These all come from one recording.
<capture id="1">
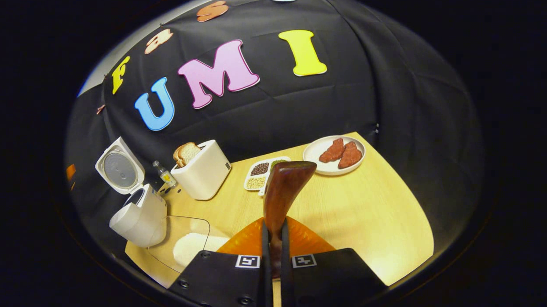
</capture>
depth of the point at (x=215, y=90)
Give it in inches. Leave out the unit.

21.9

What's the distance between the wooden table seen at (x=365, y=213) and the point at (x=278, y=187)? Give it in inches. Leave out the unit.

9.6

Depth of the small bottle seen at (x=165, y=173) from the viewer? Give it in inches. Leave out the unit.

22.3

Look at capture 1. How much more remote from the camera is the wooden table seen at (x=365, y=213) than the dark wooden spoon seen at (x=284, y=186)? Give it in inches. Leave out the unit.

4.8

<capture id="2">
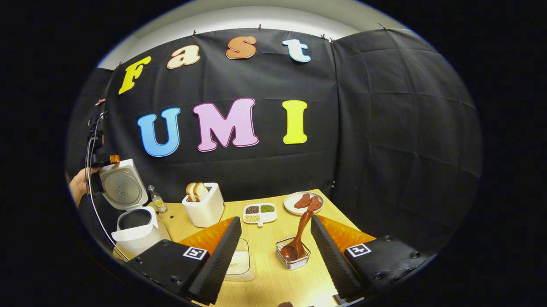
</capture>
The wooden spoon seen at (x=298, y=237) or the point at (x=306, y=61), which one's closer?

wooden spoon seen at (x=298, y=237)

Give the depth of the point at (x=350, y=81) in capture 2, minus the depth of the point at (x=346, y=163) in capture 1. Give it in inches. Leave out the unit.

16.0

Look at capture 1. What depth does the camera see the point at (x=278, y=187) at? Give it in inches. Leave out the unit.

3.7

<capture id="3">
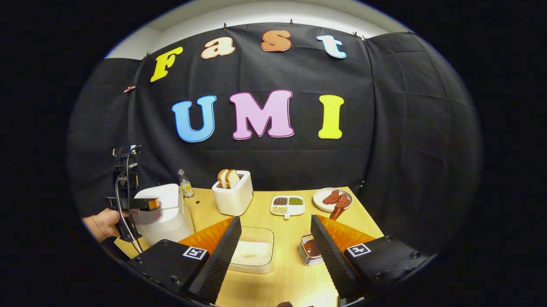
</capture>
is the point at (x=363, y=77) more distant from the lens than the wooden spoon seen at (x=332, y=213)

Yes.

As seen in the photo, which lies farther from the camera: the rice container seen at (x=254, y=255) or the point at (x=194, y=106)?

point at (x=194, y=106)

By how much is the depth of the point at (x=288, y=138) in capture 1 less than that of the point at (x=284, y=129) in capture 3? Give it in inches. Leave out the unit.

4.6

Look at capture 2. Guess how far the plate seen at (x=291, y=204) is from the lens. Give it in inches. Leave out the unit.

25.8

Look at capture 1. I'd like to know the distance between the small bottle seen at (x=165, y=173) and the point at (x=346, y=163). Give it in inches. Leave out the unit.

31.4

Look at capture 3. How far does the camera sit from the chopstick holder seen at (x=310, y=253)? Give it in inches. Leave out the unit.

11.4

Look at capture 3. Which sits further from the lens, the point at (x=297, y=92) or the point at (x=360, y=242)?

point at (x=297, y=92)

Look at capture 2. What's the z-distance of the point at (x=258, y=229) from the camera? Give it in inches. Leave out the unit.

19.6

